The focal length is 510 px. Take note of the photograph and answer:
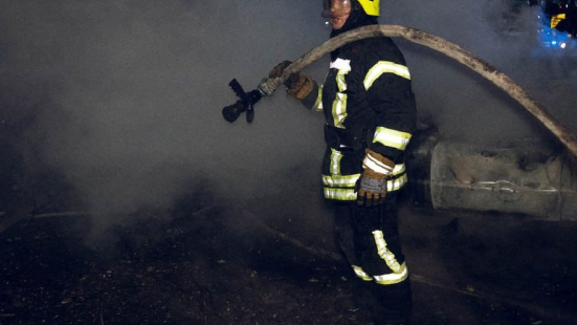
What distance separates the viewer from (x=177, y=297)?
3642mm

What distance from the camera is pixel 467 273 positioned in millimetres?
3988

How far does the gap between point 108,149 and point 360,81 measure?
4.82 meters

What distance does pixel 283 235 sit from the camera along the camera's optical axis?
15.1 feet

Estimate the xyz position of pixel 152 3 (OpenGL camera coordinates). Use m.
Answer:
(-1.85, 2.16, -6.84)

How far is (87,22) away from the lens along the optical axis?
6.45 metres

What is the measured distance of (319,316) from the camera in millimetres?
3420

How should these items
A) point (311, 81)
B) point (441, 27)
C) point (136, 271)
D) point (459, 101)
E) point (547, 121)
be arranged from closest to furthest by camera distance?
point (547, 121) → point (311, 81) → point (136, 271) → point (459, 101) → point (441, 27)

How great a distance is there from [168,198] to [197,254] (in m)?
1.49

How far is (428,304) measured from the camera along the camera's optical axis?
3.53 m

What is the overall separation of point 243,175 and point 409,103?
3.97 metres

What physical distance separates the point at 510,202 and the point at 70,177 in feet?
16.3

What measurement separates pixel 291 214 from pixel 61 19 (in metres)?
3.78

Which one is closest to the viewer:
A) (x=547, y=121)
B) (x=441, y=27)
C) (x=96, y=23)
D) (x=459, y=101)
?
(x=547, y=121)

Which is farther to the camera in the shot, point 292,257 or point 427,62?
point 427,62

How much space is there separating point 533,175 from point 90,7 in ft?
17.9

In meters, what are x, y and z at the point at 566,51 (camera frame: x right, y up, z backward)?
(4.25, 1.69, -7.72)

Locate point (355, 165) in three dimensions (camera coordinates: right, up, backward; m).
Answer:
(0.39, -0.01, -2.95)

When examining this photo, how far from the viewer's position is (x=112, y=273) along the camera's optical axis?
3.96m

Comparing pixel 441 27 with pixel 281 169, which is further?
pixel 441 27

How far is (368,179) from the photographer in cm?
272

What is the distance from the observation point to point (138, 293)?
12.1ft

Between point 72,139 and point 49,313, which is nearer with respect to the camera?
point 49,313
